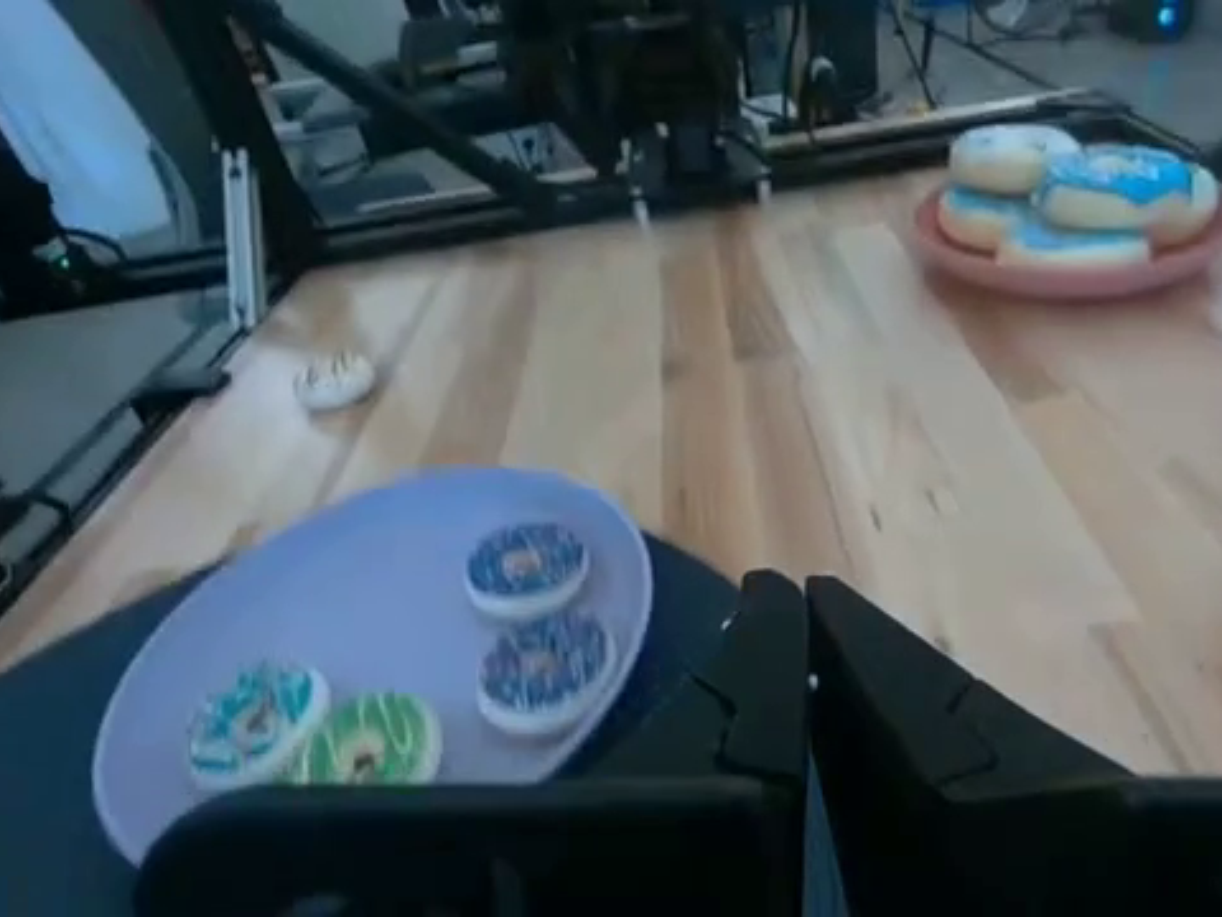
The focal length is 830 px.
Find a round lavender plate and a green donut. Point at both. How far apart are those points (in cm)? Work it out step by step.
Round lavender plate: at (339, 599), depth ~ 34.8 cm
Green donut: at (378, 739), depth ~ 26.8 cm
Gap in the image plane ~ 5.9 cm
Depth gap = 34.8 - 26.8 = 8.0 cm
Total distance = sqrt(gap in the image plane**2 + depth gap**2) = sqrt(5.9**2 + 8.0**2) = 9.9 cm
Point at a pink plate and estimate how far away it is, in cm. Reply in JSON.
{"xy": [1182, 263], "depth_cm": 46.1}
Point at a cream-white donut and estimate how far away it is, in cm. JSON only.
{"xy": [1006, 151], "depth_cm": 51.4}
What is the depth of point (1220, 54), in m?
3.422
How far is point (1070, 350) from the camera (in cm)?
44.4
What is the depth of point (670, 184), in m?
0.696
